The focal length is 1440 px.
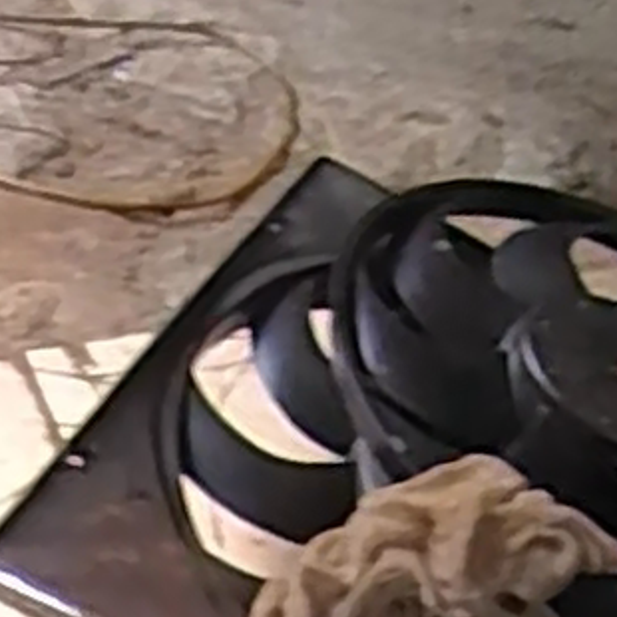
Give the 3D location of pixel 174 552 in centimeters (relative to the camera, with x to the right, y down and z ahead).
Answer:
(-6.8, 12.4, 72.4)

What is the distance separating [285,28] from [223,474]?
642 mm

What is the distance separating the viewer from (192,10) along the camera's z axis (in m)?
1.329

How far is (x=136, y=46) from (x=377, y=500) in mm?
676

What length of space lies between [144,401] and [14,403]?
214 millimetres

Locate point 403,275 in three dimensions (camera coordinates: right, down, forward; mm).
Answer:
(58, -20, 889)

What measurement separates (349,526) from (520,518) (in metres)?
0.087

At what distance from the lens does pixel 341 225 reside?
0.937m

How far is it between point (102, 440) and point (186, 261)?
0.351 meters

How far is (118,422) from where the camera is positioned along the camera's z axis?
762 millimetres

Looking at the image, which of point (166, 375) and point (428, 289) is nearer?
point (166, 375)

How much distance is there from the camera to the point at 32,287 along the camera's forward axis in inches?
41.11

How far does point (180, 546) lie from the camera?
0.729 metres

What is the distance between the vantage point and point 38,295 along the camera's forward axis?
40.76 inches

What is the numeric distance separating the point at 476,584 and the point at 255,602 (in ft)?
0.368

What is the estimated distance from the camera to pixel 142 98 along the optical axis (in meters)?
1.265

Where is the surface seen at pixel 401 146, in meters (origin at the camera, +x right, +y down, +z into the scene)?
(0.076, -0.134, 1.202)

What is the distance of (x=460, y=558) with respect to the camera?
72.8cm

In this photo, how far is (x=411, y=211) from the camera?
36.07 inches
